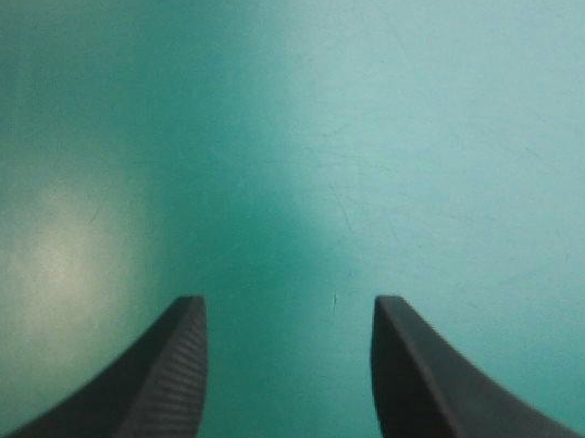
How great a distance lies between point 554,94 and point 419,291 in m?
0.129

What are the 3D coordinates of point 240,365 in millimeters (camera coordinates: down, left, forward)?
(78, 28, 291)

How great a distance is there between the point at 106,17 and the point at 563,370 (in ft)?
1.012

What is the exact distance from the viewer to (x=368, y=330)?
0.292 meters

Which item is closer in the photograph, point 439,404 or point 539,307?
point 439,404

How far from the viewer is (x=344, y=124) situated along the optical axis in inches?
11.36

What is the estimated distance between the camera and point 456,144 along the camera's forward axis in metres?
0.290

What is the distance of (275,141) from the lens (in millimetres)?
289

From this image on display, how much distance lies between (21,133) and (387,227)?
20.2 cm

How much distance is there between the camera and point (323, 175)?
0.949 ft

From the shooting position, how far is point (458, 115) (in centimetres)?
29.0

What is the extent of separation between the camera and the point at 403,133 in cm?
29.0

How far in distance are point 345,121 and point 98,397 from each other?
0.231 meters

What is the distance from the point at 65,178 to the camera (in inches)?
11.29

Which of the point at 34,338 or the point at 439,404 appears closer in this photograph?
the point at 439,404

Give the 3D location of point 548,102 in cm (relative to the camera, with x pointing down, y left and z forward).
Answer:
(-6.3, -13.8, 29.0)

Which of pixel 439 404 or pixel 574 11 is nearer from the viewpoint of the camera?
pixel 439 404

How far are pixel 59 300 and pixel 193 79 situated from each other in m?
0.137

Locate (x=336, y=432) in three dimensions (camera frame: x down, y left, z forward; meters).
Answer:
(0.113, -0.023, 0.294)

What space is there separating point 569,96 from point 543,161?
0.038m

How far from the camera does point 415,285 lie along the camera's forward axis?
0.959ft
